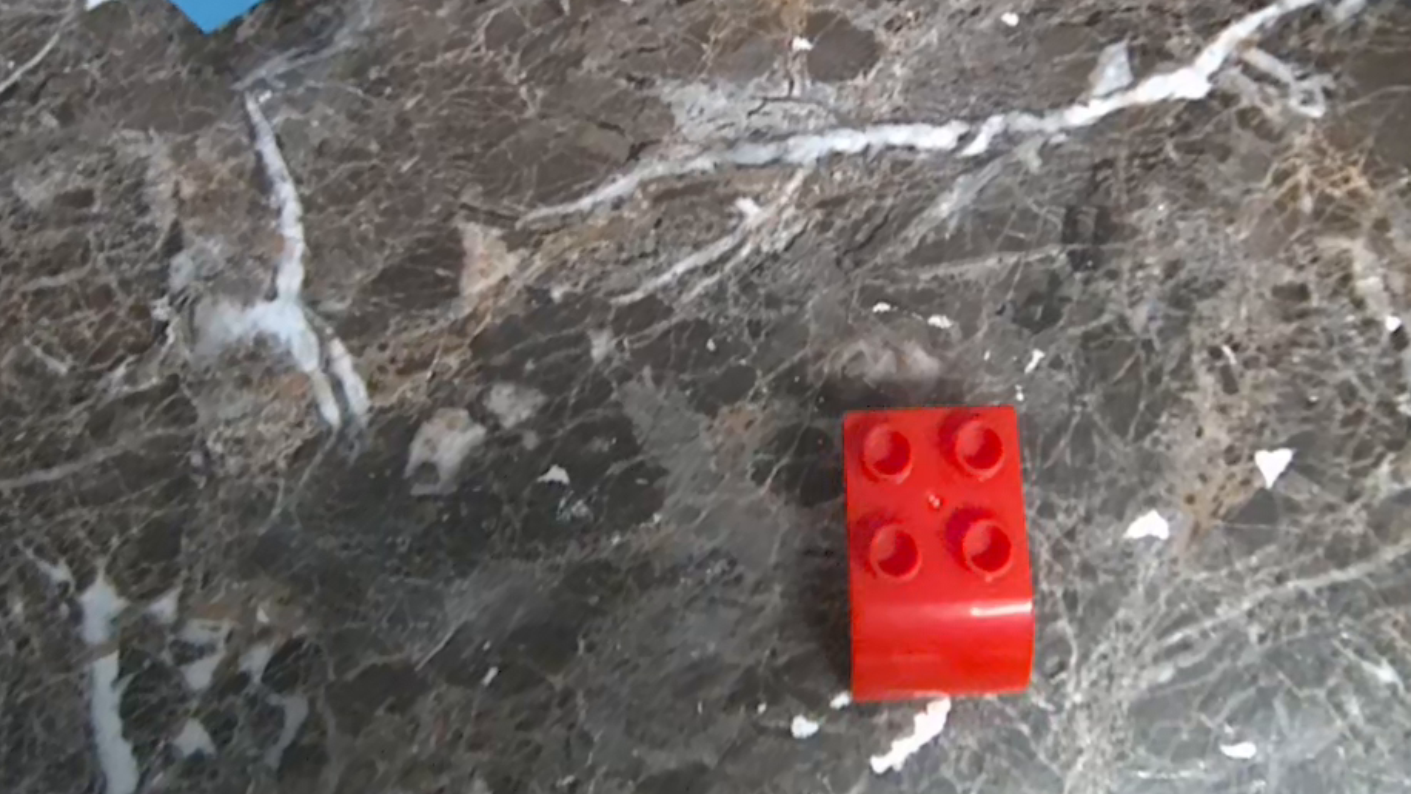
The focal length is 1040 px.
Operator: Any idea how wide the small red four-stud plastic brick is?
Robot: Somewhere near 3.1 centimeters.
